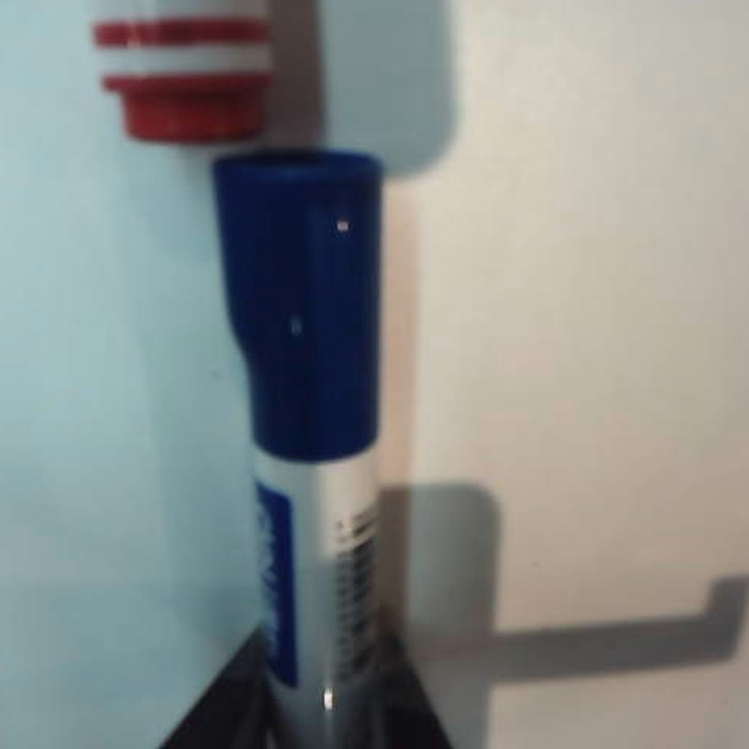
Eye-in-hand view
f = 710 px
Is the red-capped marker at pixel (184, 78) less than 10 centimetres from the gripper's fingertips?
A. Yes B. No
A.
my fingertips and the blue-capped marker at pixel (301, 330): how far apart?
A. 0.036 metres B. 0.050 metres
B.
